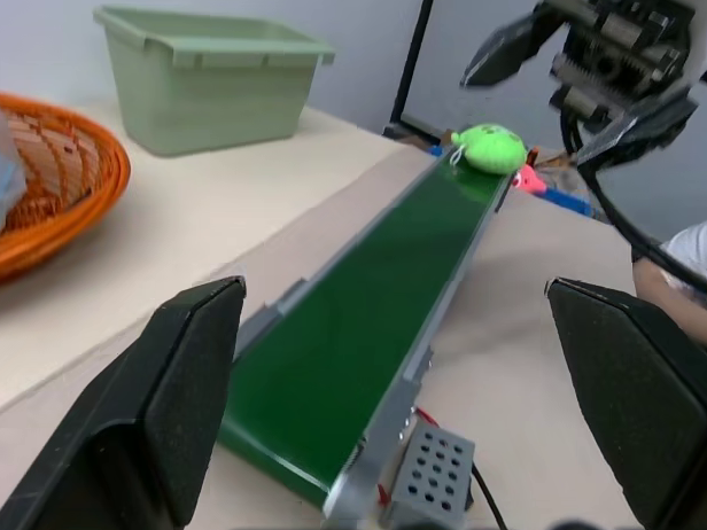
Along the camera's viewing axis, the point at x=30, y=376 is 27.7 cm out.
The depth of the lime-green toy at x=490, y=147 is 50.3 cm.
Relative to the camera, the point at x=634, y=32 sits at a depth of 20.7 cm.
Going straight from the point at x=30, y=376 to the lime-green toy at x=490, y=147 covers 46.4 cm.
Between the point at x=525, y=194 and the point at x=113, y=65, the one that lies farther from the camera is the point at x=525, y=194.
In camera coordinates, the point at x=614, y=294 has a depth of 8.3 cm.
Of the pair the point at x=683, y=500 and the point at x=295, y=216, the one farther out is the point at x=295, y=216.
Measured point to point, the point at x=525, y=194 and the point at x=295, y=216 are 42.4 cm apart.
